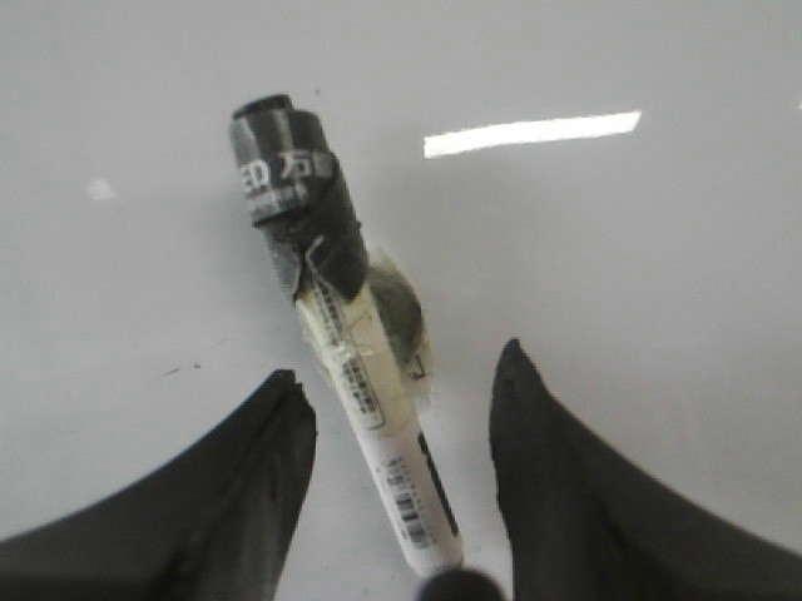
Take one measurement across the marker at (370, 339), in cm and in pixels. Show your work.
Actual size: about 10.9 cm
Opposite edges: (260, 99), (458, 531)
Size in the image = sqrt((458 - 260)^2 + (531 - 99)^2) = 475 px
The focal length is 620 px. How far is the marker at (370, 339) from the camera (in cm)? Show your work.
Distance from the camera = focal length * actual size / size in the image = 620 * 10.9 / 475 = 14.2 cm
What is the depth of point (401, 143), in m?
0.150
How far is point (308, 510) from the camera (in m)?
0.166
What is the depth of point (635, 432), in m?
0.163
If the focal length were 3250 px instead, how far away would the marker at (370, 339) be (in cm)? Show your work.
Distance from the camera = focal length * actual size / size in the image = 3250 * 10.9 / 475 = 74.6 cm
